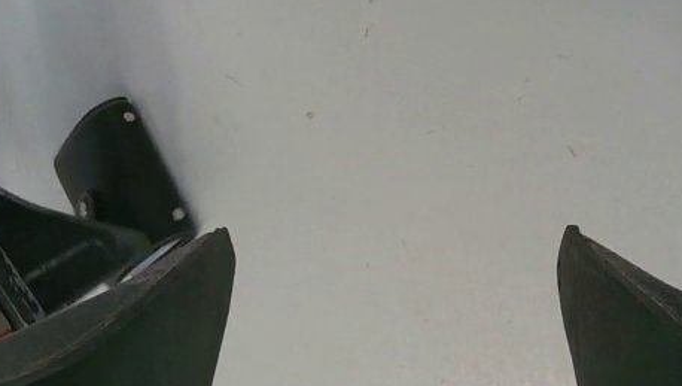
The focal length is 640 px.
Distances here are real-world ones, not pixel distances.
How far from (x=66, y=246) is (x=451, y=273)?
0.22 meters

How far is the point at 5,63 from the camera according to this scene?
1.706ft

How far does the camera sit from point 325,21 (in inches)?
13.46

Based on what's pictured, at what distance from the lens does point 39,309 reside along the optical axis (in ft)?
1.16

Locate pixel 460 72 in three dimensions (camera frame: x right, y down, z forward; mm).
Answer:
(58, -58, 301)

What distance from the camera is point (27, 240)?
36.9cm

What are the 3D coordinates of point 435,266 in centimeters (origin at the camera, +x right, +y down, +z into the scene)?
(4.9, 3.7, 32.5)

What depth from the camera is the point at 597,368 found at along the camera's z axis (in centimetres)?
11.7

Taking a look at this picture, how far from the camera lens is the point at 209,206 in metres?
0.41

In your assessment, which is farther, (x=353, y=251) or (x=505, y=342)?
(x=353, y=251)

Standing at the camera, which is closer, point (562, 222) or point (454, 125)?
point (562, 222)

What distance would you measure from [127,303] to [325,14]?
26.4cm

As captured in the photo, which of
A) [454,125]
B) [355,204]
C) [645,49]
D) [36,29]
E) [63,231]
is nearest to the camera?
[645,49]

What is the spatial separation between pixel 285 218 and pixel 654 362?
0.977 feet

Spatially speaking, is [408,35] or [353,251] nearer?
[408,35]

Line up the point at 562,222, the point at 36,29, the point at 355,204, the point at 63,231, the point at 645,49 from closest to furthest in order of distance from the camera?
the point at 645,49 < the point at 562,222 < the point at 355,204 < the point at 63,231 < the point at 36,29

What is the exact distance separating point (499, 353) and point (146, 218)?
23.3 centimetres

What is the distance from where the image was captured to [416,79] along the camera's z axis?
1.037 feet

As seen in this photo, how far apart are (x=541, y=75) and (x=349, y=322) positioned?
17.2cm

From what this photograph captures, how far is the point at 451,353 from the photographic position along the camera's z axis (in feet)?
1.07

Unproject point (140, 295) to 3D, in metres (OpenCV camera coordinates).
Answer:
(-0.032, 0.016, 0.106)

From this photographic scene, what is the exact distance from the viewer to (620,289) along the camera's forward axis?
0.345 feet

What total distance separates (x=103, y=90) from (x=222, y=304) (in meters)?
0.35
